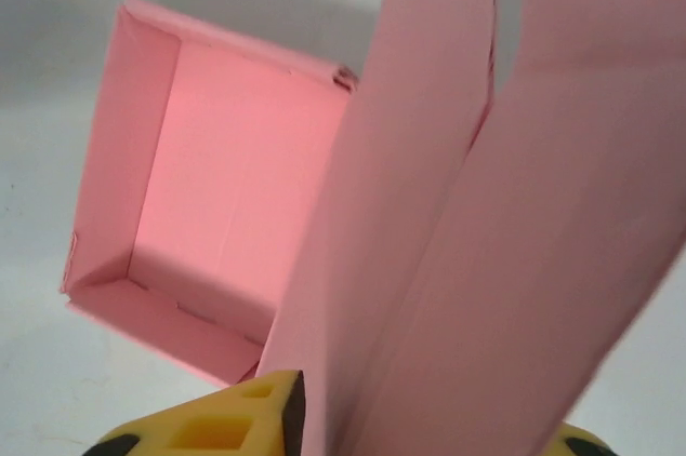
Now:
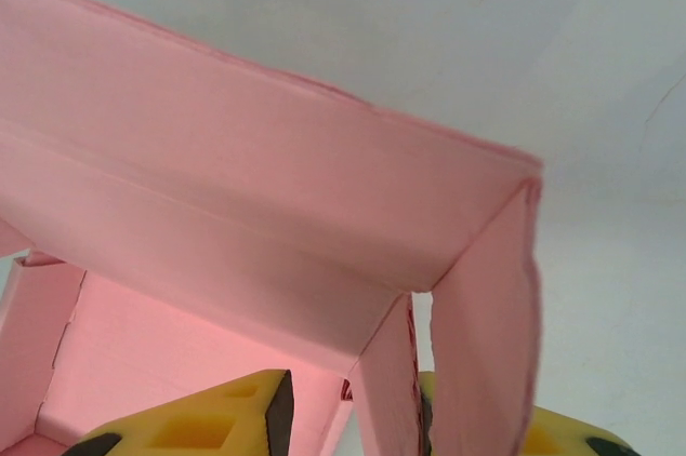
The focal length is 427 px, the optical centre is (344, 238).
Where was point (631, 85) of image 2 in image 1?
out of view
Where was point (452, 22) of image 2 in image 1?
out of view
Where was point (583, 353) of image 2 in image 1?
out of view
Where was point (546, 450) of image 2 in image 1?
on the gripper
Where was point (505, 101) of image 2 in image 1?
out of view
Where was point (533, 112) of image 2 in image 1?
out of view
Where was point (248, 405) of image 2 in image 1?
on the gripper
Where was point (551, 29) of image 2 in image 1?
out of view
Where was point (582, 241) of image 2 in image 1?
out of view
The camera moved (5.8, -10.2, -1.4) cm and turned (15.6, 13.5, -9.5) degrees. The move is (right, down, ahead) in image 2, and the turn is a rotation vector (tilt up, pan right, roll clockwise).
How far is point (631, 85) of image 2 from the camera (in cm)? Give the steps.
In image 1: out of view, so can't triangulate
Depth ≈ 22.9 cm
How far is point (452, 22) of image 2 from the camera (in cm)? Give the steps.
In image 1: out of view, so can't triangulate
Depth ≈ 23.8 cm
